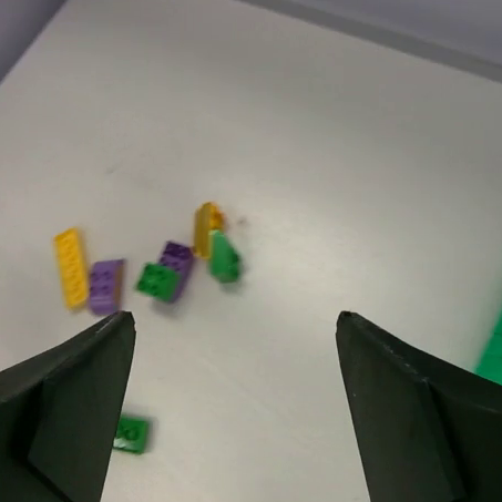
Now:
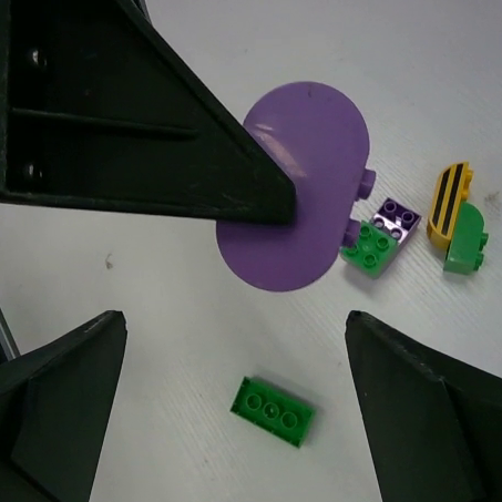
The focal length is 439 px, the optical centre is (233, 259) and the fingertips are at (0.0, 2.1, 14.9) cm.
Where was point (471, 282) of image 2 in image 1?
[239, 286]
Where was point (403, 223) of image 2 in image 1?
[180, 255]
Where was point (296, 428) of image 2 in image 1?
[135, 439]
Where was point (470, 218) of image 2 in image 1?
[218, 242]
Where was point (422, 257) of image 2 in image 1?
[203, 277]
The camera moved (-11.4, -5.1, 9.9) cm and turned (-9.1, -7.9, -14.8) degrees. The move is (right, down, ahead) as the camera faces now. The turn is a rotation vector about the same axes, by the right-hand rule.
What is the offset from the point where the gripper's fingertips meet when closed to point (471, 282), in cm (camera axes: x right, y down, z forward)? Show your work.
Match in image 1: (239, 286)
Lens distortion: small
Without the rotation = (239, 286) rotated by (9.1, 7.9, 14.8) degrees = (301, 225)
Disparity in x = 301 − 471 = -170 px
Pixels from centre = 301 − 233 = 68 px
Depth = (focal length × move right − pixels from centre × move ahead) / disparity = (439 × (-11.4) − 68 × 9.9) / (-170) = (-5004.6 − 673.2) / (-170) = -5677.8 / (-170) = 33.4 cm
Right of the camera ≈ 18.3 cm
Down from the camera ≈ 1.7 cm
From the fingertips = (right, down, depth) − fingertips = (18.3, 1.7, 33.4) − (0.0, 2.1, 14.9) = (18.3, -0.4, 18.5) cm
Would the fingertips close on that exact spot? no
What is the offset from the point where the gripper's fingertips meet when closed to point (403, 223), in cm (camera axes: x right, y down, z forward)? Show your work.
Match in image 1: (180, 255)
Lens distortion: small
Without the rotation = (180, 255) rotated by (9.1, 7.9, 14.8) degrees = (252, 180)
Disparity in x = 252 − 403 = -151 px
Pixels from centre = 252 − 233 = 19 px
Depth = (focal length × move right − pixels from centre × move ahead) / disparity = (439 × (-11.4) − 19 × 9.9) / (-151) = (-5004.6 − 188.1) / (-151) = -5192.7 / (-151) = 34.4 cm
Right of the camera ≈ 13.5 cm
Down from the camera ≈ -2.9 cm
From the fingertips = (right, down, depth) − fingertips = (13.5, -2.9, 34.4) − (0.0, 2.1, 14.9) = (13.5, -5.0, 19.5) cm
Would the fingertips close on that exact spot? no
